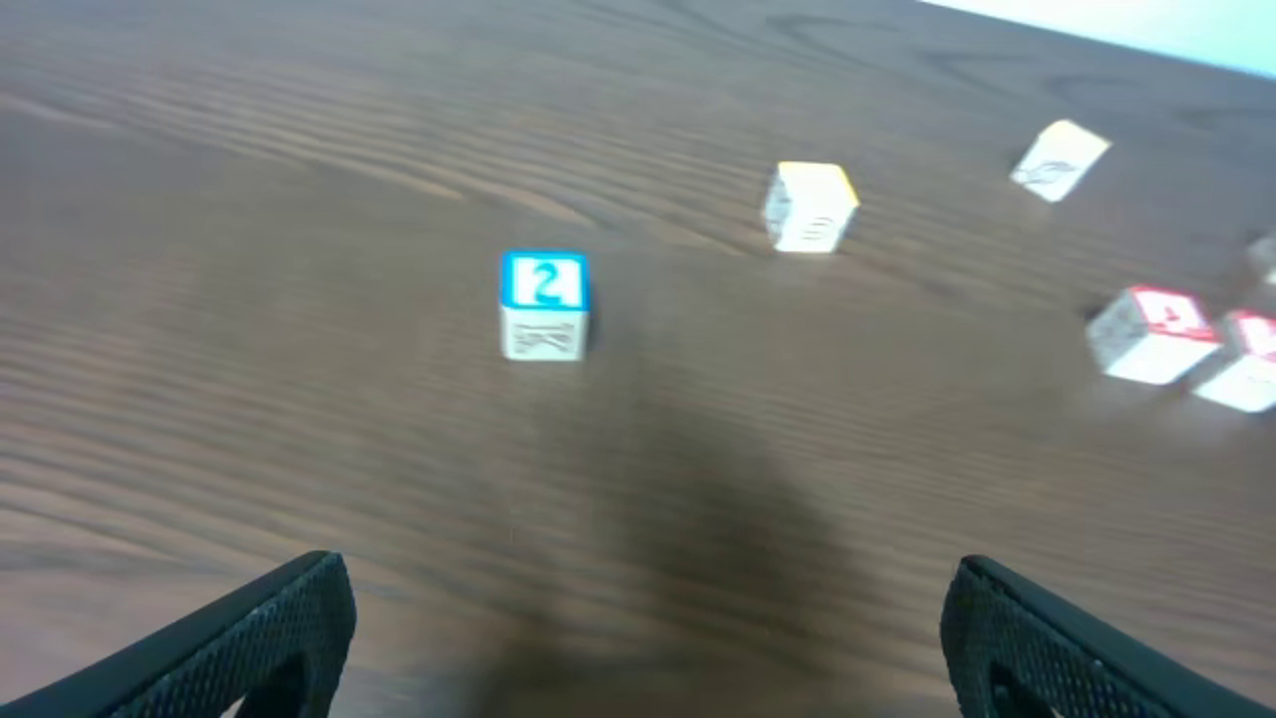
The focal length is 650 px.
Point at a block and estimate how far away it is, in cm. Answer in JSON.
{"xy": [547, 272], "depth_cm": 24.0}
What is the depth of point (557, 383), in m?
0.249
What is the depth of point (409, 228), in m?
0.287
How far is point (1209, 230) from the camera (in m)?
0.380
